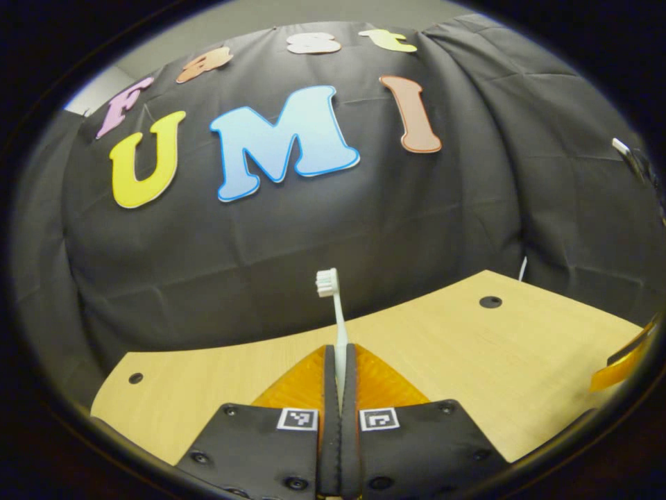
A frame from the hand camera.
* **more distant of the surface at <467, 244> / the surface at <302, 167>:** the surface at <467, 244>
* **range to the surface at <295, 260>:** 548 millimeters
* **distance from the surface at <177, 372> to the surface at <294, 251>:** 448 millimeters
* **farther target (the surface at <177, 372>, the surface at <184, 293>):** the surface at <184, 293>
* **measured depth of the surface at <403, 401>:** 68 millimeters
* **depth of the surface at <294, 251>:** 544 millimeters
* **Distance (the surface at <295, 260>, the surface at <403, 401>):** 497 millimeters
